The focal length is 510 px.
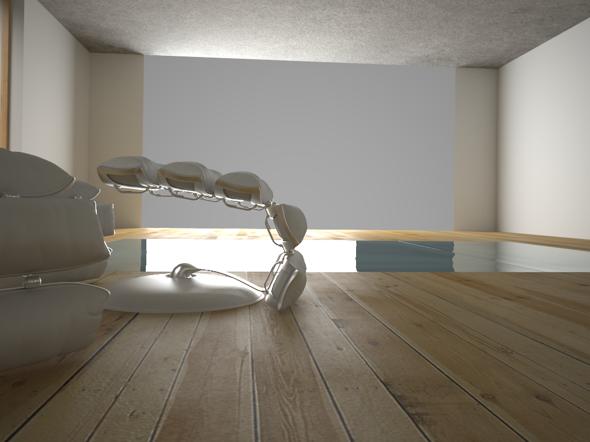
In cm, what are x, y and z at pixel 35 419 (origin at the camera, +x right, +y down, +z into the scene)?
(-35, 29, 68)

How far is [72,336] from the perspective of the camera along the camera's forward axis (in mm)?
898

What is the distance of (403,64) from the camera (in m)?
7.51

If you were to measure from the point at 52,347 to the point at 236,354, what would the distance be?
329 mm

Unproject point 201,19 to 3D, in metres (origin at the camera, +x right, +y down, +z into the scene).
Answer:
(-1.07, -2.13, 5.83)

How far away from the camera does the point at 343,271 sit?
236 cm

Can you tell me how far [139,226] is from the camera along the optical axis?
7.19 m

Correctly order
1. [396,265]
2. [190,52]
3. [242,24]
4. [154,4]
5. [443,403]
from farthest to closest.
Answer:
[190,52] → [242,24] → [154,4] → [396,265] → [443,403]

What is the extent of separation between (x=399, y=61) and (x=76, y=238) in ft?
23.2

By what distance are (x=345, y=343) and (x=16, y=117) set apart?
5.00 meters

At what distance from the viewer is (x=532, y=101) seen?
6.74 metres

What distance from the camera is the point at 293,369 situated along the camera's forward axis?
91 cm

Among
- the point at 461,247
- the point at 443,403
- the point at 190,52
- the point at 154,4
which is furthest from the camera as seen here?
the point at 190,52

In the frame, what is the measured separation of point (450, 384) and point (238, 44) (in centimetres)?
641

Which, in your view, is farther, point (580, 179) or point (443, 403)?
point (580, 179)

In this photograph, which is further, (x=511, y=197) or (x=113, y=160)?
(x=511, y=197)

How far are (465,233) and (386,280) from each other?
487 cm

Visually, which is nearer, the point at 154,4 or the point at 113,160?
the point at 113,160

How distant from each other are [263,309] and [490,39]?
19.8ft

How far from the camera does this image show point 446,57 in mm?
7150

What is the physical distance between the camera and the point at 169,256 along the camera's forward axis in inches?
117

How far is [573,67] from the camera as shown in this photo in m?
5.91

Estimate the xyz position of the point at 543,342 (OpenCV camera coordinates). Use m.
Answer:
(0.55, 0.30, 1.13)
